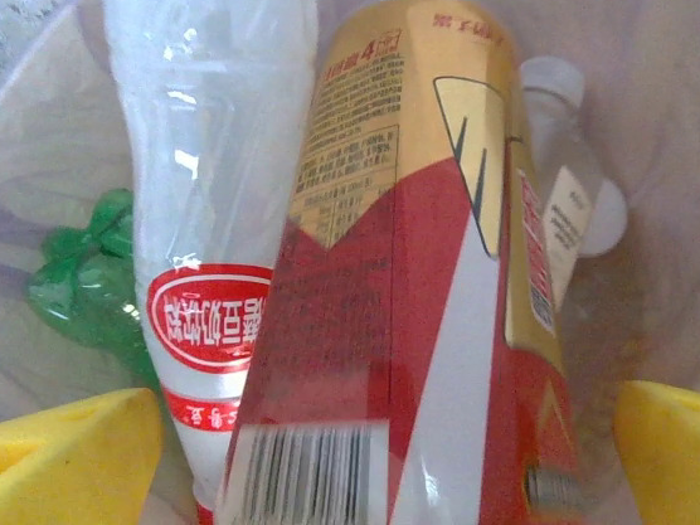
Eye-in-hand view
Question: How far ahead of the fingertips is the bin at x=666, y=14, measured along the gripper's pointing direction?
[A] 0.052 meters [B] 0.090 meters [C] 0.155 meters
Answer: B

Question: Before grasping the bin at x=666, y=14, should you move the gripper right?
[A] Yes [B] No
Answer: A

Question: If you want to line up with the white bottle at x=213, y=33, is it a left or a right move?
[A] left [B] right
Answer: A

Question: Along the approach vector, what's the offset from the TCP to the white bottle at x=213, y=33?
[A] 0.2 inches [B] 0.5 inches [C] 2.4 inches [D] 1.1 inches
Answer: C

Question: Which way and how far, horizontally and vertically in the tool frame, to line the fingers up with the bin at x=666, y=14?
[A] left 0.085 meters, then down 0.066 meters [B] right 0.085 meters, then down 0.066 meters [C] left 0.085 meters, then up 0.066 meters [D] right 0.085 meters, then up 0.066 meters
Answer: D

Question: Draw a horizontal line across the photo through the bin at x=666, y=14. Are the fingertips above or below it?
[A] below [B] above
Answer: A

